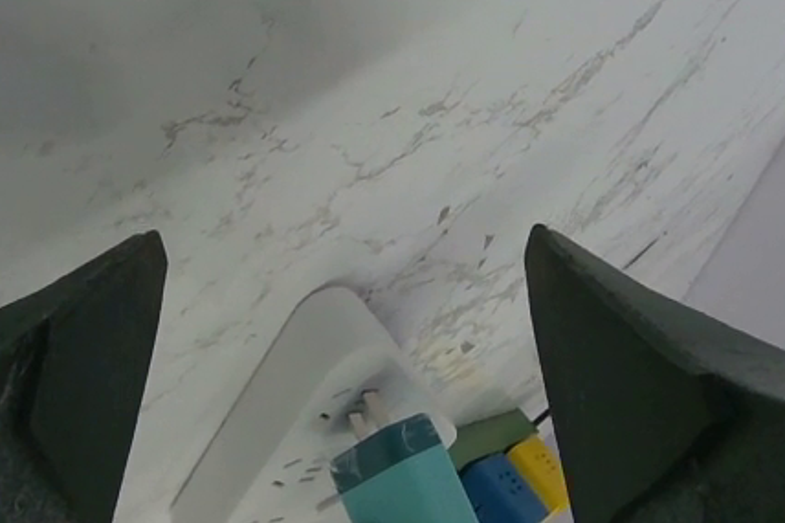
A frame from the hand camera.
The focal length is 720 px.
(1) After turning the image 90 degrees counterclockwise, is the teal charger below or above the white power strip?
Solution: Above.
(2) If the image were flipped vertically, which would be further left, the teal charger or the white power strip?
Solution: The white power strip.
